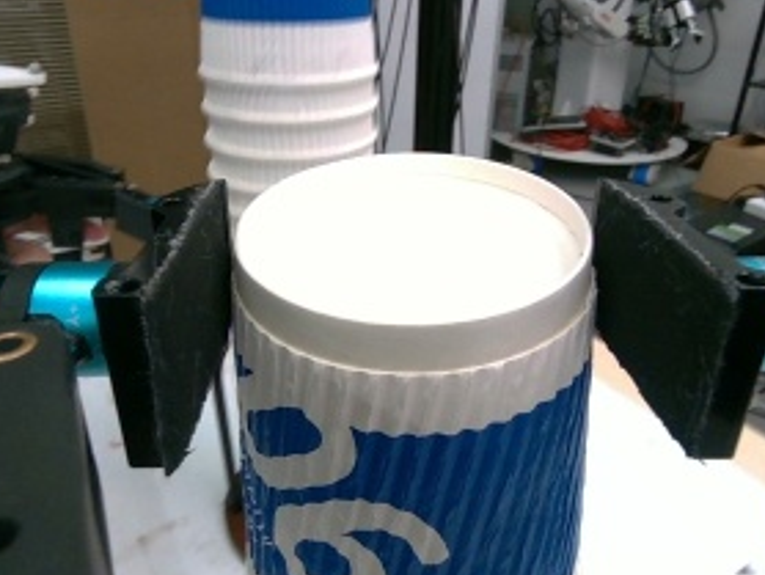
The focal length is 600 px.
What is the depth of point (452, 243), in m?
0.095
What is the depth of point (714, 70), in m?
3.119
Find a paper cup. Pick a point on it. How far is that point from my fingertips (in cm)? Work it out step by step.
Where the fingertips would meet: at (411, 290), depth ≈ 11.2 cm
Paper cup: at (414, 284), depth ≈ 8.3 cm
Forward = object depth − fingertip depth = 8.3 − 11.2 = -2.9 cm
Right of the fingertips ≈ -0.2 cm
Down from the fingertips ≈ -0.2 cm
Straight-line distance = √(forward² + right² + down²) = √((-2.9)² + (-0.2)² + (-0.2)²) = 2.9 cm
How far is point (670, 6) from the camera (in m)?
2.725
